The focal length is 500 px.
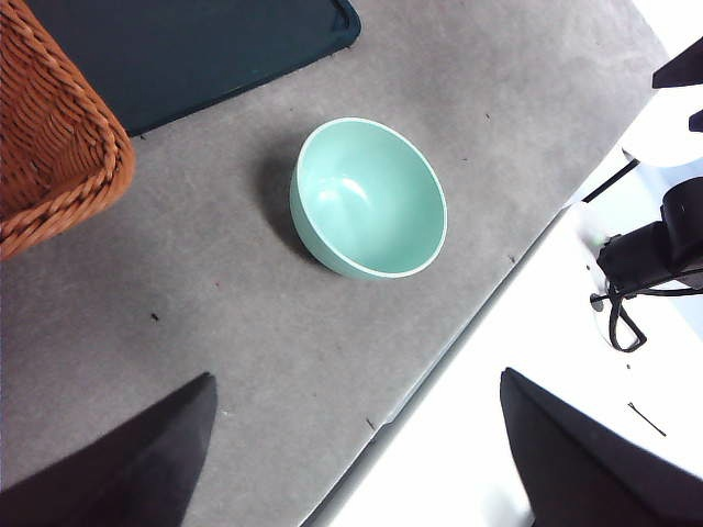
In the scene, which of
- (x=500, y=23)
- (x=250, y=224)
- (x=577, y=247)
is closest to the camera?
(x=250, y=224)

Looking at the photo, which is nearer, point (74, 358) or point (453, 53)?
point (74, 358)

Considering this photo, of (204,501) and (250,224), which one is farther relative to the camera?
(250,224)

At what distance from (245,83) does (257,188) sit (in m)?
0.09

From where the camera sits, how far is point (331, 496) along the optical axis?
1.049ft

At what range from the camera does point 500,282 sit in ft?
1.50

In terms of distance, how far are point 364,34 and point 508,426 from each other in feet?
1.46

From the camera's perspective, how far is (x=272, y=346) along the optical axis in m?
0.33

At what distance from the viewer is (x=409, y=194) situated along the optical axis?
1.288ft

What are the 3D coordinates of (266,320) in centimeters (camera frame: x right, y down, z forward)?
(-6.3, 3.8, 33.6)

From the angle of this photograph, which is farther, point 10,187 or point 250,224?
point 250,224

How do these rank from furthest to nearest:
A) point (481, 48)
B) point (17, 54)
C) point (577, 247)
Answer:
point (481, 48) → point (577, 247) → point (17, 54)

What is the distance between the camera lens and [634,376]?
1.640 feet

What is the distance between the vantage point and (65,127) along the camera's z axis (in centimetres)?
26.7

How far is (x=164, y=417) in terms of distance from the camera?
0.319 feet

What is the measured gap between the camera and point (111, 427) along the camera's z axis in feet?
0.90

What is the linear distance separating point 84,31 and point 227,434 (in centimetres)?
28.1

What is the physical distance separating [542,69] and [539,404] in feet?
1.99

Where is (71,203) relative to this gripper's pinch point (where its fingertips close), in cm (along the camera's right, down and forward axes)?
(-14.0, -5.9, 12.0)

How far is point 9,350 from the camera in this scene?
0.858 feet

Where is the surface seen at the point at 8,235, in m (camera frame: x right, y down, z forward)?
(-0.157, -0.013, 0.223)

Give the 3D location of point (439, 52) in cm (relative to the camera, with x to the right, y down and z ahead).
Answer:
(8.4, -22.3, 52.5)

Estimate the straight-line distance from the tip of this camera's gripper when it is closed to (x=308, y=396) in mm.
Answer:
220

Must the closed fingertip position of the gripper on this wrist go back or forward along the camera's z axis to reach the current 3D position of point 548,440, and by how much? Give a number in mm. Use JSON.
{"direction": "back", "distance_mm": 28}

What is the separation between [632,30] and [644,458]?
0.89 meters

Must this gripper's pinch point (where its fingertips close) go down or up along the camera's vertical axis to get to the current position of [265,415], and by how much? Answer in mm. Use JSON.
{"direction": "down", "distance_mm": 66}

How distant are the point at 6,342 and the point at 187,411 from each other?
21.9 centimetres
